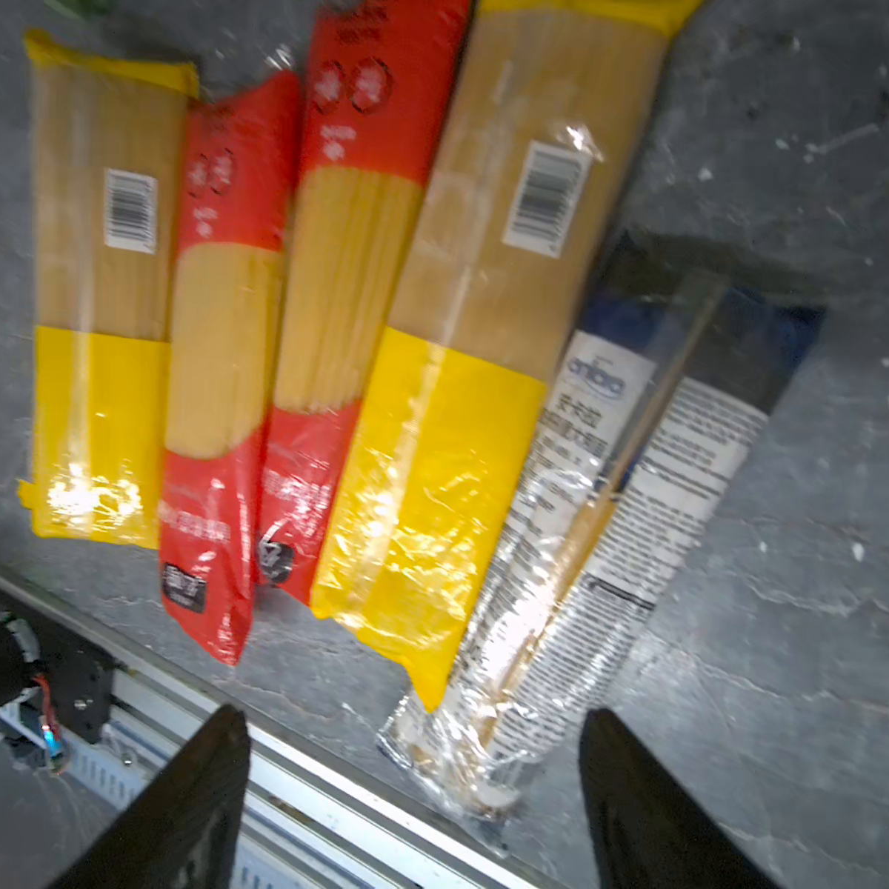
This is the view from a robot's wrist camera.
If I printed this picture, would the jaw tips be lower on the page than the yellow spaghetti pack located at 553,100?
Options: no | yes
yes
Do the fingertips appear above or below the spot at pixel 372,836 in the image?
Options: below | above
above
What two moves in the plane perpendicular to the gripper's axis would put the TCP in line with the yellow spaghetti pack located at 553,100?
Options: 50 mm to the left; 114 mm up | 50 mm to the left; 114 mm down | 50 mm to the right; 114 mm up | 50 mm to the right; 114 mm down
50 mm to the right; 114 mm up
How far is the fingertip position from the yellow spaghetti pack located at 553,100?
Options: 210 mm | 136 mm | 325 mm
210 mm
